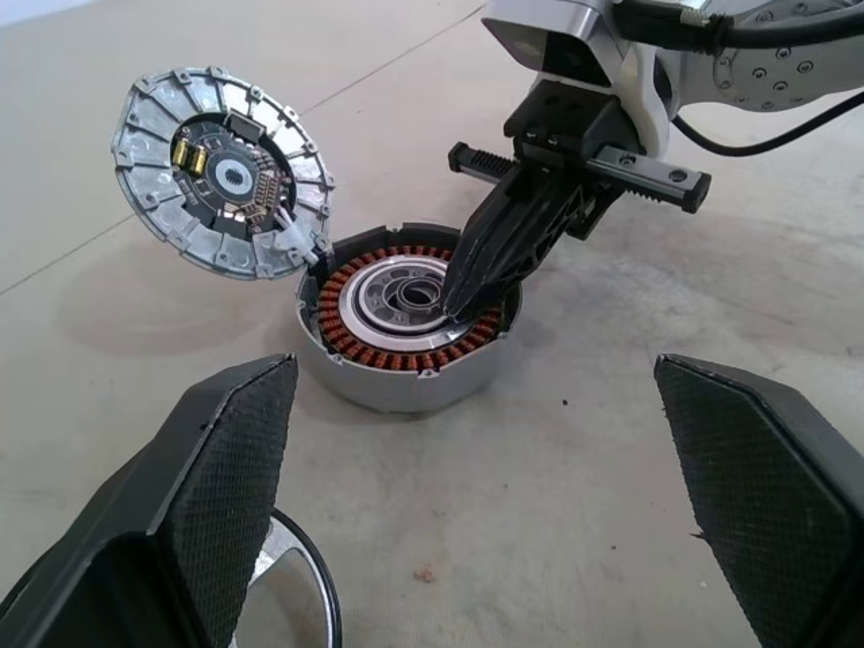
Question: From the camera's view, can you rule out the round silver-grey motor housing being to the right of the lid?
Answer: no

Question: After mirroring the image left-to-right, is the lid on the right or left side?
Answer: right

